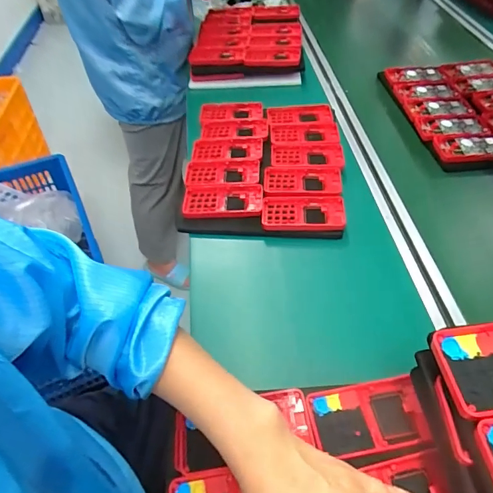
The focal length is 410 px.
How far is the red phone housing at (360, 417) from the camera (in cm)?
38.0
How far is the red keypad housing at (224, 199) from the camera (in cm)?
63.8
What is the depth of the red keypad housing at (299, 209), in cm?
61.1
